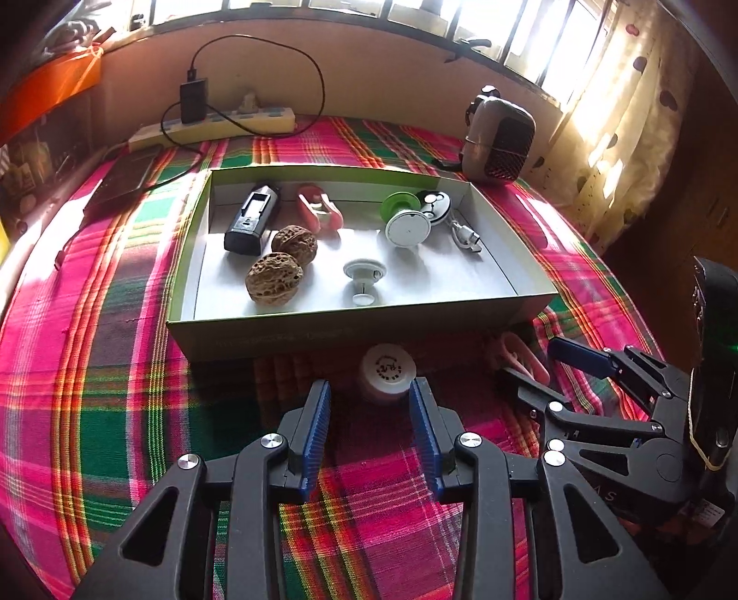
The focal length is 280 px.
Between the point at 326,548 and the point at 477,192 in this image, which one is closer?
the point at 326,548

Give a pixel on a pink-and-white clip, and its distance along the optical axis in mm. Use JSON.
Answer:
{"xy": [518, 352], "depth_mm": 162}

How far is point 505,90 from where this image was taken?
43.8 cm

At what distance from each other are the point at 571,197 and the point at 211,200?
823 mm

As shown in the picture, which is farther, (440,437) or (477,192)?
(477,192)

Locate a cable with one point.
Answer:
(467,233)

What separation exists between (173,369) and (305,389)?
73 millimetres

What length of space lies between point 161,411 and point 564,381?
0.857 feet

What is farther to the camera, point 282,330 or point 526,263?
point 526,263

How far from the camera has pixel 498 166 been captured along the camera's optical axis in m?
0.332

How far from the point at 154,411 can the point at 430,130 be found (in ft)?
2.115

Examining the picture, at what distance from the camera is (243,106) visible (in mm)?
313

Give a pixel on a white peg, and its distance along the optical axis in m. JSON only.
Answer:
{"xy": [364, 276], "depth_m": 0.166}

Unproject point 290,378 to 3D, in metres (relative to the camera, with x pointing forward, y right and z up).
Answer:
(0.136, -0.039, -0.032)

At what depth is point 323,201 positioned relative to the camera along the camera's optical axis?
20.6cm

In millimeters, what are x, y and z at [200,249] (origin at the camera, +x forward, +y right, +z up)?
(159, -110, 42)

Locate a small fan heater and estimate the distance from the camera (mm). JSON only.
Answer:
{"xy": [500, 138], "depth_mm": 295}

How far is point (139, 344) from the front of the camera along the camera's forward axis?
124 mm

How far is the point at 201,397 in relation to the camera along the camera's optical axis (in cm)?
11.9

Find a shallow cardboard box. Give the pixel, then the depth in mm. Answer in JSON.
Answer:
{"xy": [295, 339], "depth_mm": 132}

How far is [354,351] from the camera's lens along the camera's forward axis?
0.153m

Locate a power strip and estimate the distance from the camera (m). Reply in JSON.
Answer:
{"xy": [217, 126], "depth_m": 0.290}

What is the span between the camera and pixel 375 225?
0.226m
